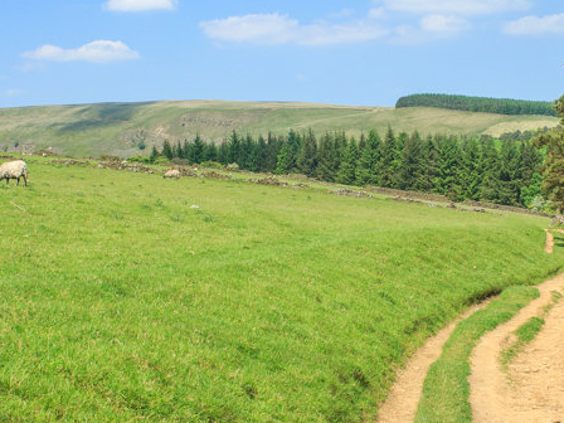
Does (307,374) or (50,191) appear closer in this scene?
(307,374)

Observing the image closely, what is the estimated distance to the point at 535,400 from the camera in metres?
13.5

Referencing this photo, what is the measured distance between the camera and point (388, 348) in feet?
52.8

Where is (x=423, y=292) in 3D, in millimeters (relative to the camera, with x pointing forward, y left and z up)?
(22858, -5365, -3074)

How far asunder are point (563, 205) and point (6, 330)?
2174 inches

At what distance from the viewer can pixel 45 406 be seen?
811cm

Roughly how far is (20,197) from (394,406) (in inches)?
862

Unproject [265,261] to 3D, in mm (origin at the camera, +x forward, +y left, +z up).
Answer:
(19842, 530, -1614)

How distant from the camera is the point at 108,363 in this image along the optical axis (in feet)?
31.6

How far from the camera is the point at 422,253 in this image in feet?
93.0

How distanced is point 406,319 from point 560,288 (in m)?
15.1

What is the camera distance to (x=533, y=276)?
108ft

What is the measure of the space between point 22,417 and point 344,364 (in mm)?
7521

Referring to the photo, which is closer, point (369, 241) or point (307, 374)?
point (307, 374)

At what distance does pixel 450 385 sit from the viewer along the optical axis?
44.5 ft

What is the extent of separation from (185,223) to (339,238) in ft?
23.3

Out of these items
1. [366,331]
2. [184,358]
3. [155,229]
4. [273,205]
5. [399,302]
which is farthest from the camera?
[273,205]

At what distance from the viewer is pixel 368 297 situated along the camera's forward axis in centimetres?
1962

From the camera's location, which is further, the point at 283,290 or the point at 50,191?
the point at 50,191

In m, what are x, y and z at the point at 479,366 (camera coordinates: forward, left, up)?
(15.62, -5.13, -4.05)

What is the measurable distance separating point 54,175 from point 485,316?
4121 cm

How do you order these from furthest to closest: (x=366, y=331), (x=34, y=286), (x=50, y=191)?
(x=50, y=191) → (x=366, y=331) → (x=34, y=286)

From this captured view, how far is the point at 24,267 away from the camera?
16.2 meters
